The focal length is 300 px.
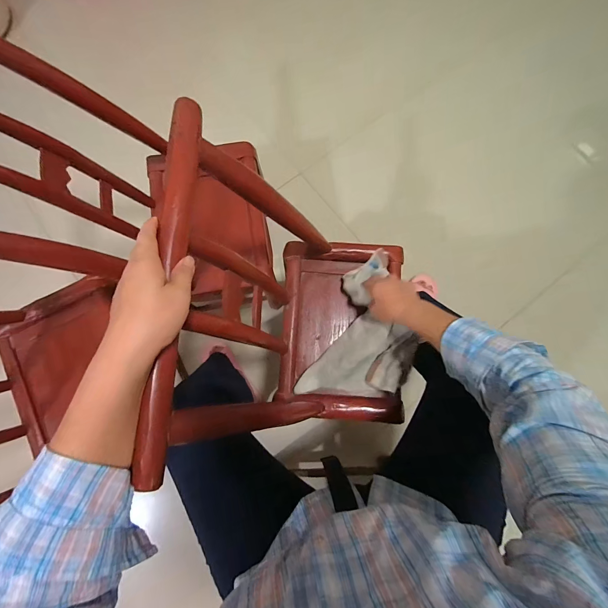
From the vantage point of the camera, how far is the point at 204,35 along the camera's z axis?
4.193 ft

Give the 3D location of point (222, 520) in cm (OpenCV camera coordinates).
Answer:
(-13.0, 34.2, 46.7)

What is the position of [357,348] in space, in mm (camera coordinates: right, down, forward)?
(103, 88, 595)

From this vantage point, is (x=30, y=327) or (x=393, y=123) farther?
(x=393, y=123)

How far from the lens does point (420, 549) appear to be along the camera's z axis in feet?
0.732

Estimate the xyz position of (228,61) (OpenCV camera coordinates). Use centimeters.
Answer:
(-33.1, -105.1, 129.7)

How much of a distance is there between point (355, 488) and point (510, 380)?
0.846ft

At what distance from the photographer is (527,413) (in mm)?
296

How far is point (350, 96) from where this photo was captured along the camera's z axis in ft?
4.058

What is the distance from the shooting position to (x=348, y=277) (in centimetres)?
64.0

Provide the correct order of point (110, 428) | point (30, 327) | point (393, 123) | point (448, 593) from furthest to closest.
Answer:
1. point (393, 123)
2. point (30, 327)
3. point (110, 428)
4. point (448, 593)

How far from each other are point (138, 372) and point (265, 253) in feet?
1.509

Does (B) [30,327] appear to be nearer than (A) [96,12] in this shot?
Yes

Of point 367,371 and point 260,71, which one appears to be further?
point 260,71

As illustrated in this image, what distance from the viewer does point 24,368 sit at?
0.617m

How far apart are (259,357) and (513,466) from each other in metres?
0.719

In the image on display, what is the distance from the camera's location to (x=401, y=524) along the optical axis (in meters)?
0.261

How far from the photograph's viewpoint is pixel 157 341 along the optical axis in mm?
262

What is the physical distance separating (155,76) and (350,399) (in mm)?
1598

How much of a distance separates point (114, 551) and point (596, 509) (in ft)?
1.122

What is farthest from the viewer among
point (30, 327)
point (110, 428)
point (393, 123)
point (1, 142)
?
point (393, 123)

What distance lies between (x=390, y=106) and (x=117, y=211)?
111.7 centimetres

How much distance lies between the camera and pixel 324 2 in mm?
1163
